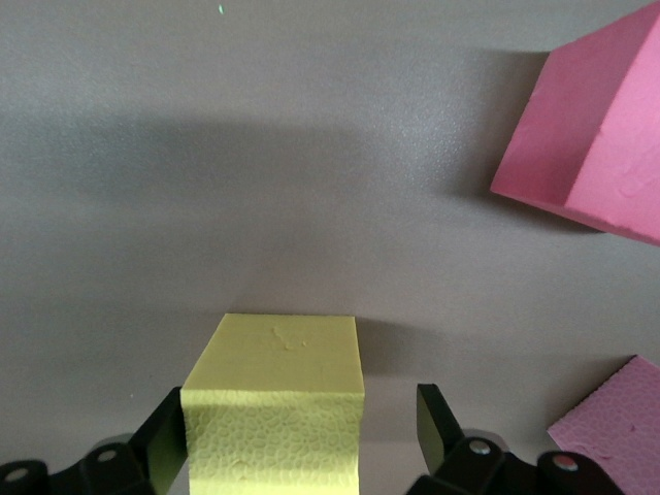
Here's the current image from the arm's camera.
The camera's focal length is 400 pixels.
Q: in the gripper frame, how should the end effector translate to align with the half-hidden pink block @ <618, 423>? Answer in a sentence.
The horizontal and vertical correction to target the half-hidden pink block @ <618, 423> is 14.1cm right and 2.2cm down.
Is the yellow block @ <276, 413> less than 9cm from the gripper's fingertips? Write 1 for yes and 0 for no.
1
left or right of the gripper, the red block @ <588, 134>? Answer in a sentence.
Relative to my fingers, the red block @ <588, 134> is on my right.
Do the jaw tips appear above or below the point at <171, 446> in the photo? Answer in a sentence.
In the photo, the jaw tips are above the point at <171, 446>.
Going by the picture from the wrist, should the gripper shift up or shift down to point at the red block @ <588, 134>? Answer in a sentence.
In my own camera frame, to point at the red block @ <588, 134> I have to go up.
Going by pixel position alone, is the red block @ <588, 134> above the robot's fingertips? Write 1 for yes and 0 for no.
1.
